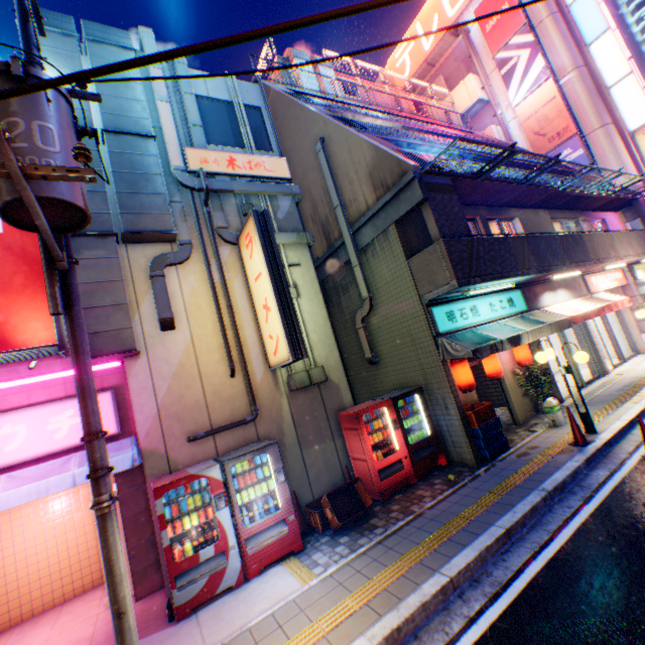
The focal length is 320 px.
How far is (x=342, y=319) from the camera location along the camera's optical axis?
11656mm

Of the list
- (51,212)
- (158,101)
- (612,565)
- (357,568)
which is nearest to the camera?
(51,212)

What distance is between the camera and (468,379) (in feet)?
27.6

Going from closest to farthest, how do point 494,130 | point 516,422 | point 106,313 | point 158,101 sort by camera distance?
1. point 106,313
2. point 158,101
3. point 516,422
4. point 494,130

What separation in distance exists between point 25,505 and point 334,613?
7.19 meters

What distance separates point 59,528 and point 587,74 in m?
35.0

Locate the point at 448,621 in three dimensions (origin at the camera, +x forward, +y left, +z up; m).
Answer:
(3.96, -1.55, -3.67)

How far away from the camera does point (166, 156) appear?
26.2 feet

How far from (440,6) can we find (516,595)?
133 ft

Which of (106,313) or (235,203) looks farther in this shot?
(235,203)

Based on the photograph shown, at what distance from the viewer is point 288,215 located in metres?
9.44

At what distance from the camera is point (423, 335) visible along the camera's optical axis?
8.56m

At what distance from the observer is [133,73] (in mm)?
7848

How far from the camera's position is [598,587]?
12.7 feet

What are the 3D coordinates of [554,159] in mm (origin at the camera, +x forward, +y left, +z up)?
(9445, -6804, 4767)

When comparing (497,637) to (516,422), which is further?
(516,422)

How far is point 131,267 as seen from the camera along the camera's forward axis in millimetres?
7062

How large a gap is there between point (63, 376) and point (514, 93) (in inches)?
1256

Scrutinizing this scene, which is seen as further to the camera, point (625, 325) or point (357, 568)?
point (625, 325)

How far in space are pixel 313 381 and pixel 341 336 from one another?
163 inches

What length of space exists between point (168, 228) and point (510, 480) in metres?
9.05

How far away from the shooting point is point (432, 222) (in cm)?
802

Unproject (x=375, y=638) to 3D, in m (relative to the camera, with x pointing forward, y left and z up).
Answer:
(3.78, -0.62, -3.70)
